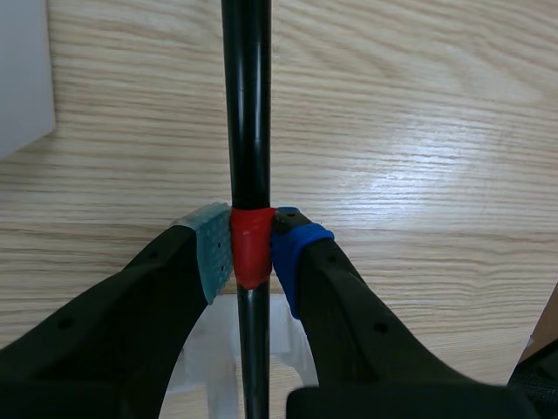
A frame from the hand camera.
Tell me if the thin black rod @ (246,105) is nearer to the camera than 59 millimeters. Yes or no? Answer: No.
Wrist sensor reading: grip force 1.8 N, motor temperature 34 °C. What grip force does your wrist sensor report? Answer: 1.8 N.
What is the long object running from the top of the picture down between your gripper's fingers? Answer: A thin black rod.
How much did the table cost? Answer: Can't tell from the photo.
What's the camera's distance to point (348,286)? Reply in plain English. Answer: Somewhere near 72 millimeters.
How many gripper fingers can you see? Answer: Two.
